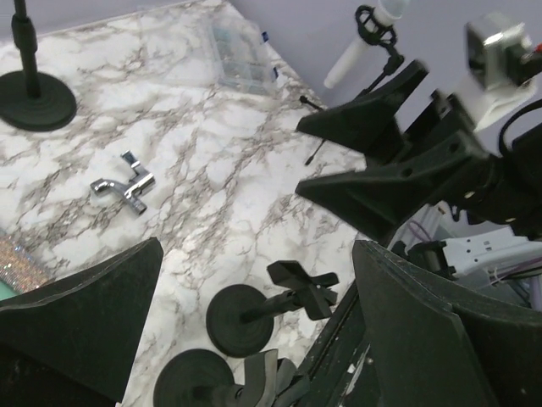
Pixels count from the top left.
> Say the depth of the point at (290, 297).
37.3 cm.
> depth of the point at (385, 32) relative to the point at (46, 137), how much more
11.8 cm.
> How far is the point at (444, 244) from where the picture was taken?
58.6 cm.
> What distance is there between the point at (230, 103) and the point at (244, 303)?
41.7 cm.
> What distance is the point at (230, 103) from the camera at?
70.6 cm.
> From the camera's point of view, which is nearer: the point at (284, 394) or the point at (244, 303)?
The point at (284, 394).
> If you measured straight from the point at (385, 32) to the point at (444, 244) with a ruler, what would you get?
40.6 cm.
